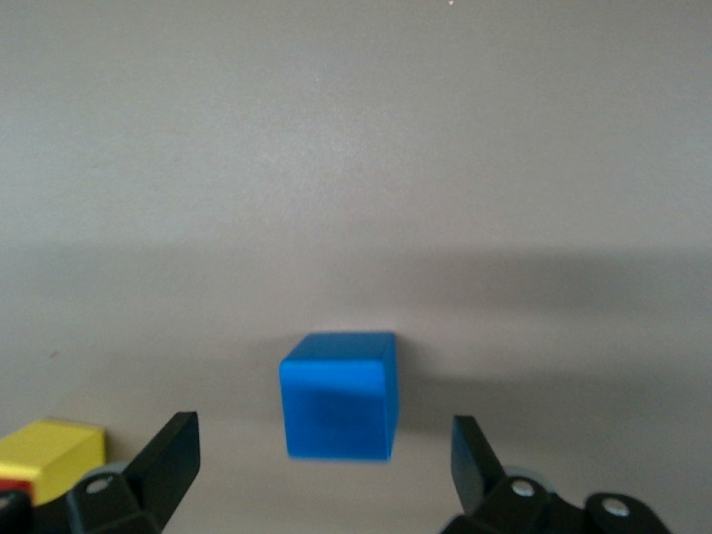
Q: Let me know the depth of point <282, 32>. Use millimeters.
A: 227
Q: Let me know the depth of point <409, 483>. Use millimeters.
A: 250
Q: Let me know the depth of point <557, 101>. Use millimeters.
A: 210
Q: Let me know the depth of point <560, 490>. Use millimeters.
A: 236
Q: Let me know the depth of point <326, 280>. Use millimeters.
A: 241
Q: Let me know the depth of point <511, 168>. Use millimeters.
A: 218
